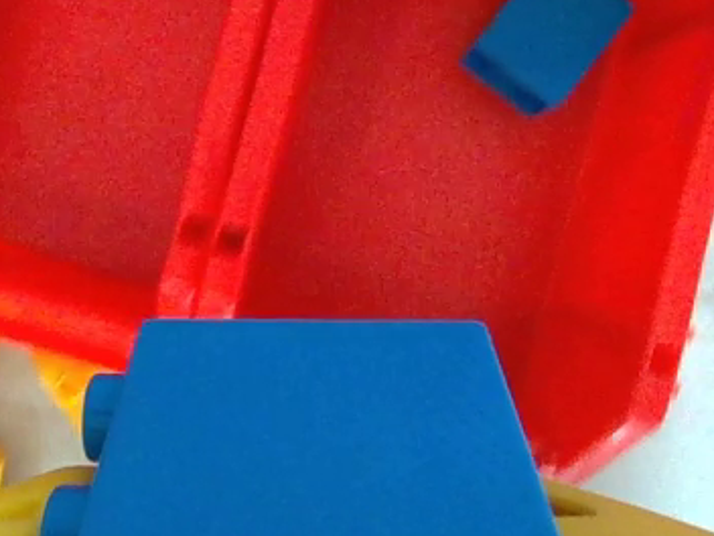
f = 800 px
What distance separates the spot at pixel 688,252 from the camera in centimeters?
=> Along the camera's viewing axis, the spot at pixel 688,252 is 20.5 centimeters out.
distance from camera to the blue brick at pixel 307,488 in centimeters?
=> The blue brick at pixel 307,488 sits 6.9 centimeters from the camera.
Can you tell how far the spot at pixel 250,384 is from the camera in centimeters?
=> Along the camera's viewing axis, the spot at pixel 250,384 is 8.0 centimeters out.
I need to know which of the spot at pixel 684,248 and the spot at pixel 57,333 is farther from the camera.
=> Of the spot at pixel 684,248 and the spot at pixel 57,333, the one farther from the camera is the spot at pixel 57,333.
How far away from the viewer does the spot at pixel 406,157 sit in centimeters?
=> Looking through the camera, the spot at pixel 406,157 is about 27.4 centimeters away.
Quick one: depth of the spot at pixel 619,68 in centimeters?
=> Along the camera's viewing axis, the spot at pixel 619,68 is 26.6 centimeters out.
